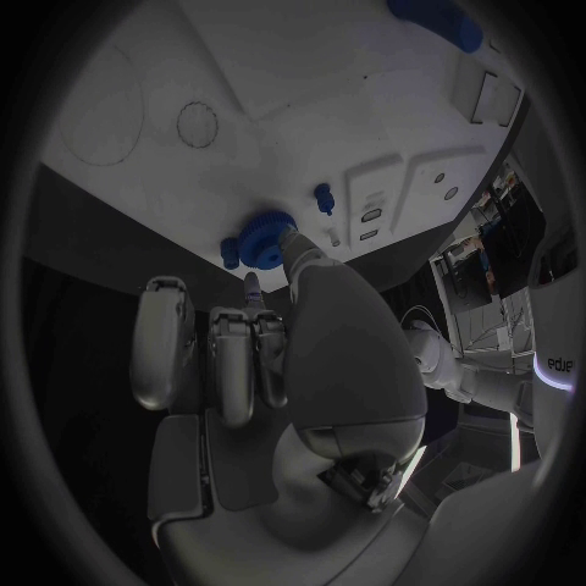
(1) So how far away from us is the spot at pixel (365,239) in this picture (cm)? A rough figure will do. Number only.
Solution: 20
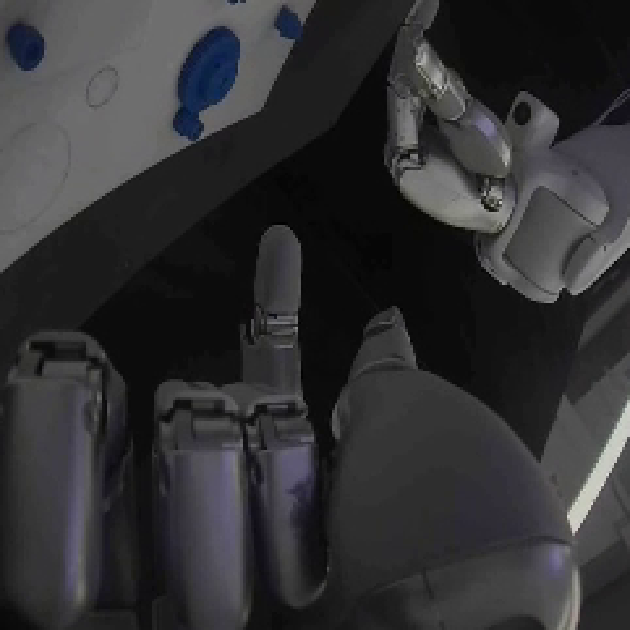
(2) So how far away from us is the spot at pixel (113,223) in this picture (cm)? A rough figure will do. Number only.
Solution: 29
